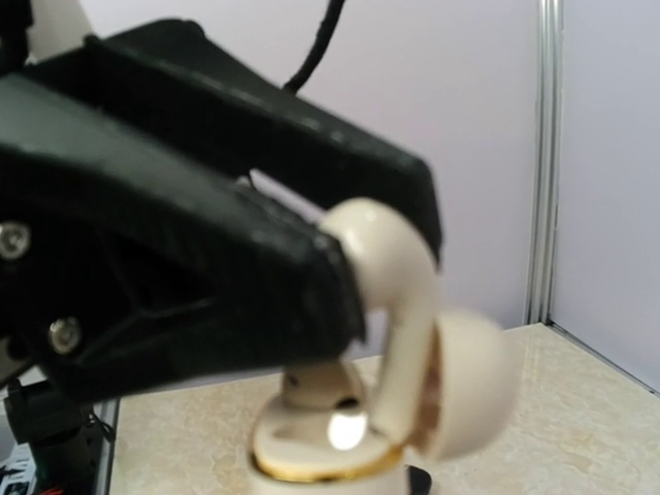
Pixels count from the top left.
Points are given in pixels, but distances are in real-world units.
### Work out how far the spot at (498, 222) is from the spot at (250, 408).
51.1cm.

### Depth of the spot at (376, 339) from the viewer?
86.8cm.

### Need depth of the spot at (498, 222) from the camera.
87.5cm.

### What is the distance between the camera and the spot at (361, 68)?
73.7cm.

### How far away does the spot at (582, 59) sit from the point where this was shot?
75.6cm.

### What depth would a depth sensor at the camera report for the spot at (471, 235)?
86.6cm.

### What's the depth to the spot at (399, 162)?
6.5cm.

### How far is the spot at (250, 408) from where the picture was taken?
68.6cm.

